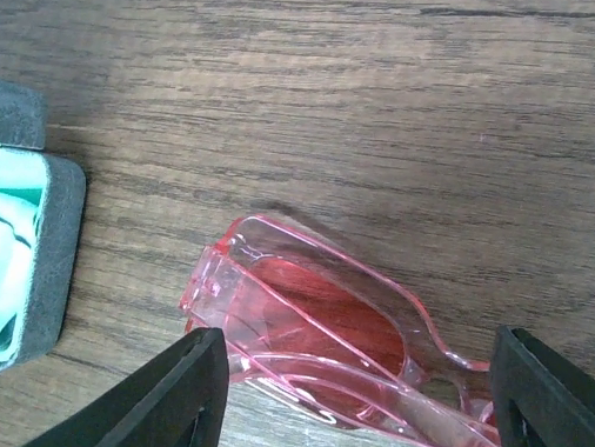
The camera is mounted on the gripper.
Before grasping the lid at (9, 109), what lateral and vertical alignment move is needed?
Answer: About 9.4 centimeters left and 3.9 centimeters up.
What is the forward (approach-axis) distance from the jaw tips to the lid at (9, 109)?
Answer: 4.7 centimeters forward.
